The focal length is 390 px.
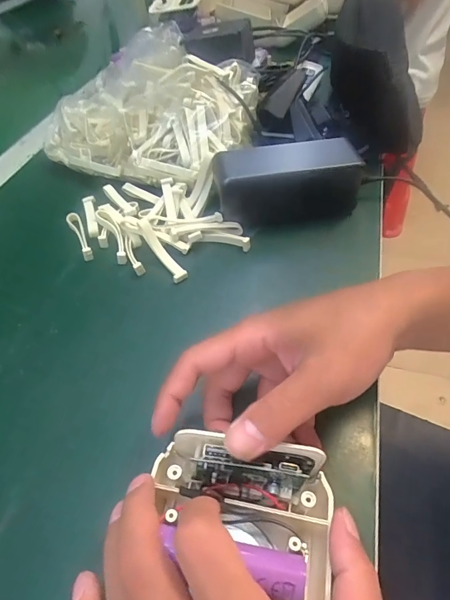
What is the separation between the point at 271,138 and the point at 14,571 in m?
0.475

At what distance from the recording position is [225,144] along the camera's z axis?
38.9 centimetres

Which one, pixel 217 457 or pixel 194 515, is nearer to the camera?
pixel 194 515

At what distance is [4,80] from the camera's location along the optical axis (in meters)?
1.112

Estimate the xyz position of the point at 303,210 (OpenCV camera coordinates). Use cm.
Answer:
(7.3, -8.3, 35.9)

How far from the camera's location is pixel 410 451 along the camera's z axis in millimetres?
403

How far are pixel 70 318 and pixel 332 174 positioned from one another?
24.8cm

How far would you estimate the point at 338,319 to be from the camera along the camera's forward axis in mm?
200

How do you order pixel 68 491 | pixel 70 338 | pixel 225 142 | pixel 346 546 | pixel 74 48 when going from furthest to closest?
pixel 74 48 → pixel 225 142 → pixel 70 338 → pixel 68 491 → pixel 346 546

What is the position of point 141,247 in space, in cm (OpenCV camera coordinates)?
(-7.5, -4.7, 35.0)

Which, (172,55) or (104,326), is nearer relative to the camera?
(104,326)

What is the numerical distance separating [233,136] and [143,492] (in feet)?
1.148

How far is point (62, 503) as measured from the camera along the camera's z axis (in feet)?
0.746

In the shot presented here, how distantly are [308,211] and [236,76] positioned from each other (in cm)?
18.7

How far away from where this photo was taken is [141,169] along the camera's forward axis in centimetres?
38.6

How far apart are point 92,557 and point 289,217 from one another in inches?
11.68

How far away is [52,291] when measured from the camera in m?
0.324

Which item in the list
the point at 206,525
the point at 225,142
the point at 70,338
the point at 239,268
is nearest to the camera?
the point at 206,525

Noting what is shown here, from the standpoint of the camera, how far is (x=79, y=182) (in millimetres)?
416

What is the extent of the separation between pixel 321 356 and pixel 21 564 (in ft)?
0.625

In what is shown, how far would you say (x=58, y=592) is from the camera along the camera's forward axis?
7.93 inches

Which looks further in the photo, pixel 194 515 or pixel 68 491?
pixel 68 491

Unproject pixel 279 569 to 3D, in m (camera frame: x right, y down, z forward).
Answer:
(0.022, 0.111, 0.161)
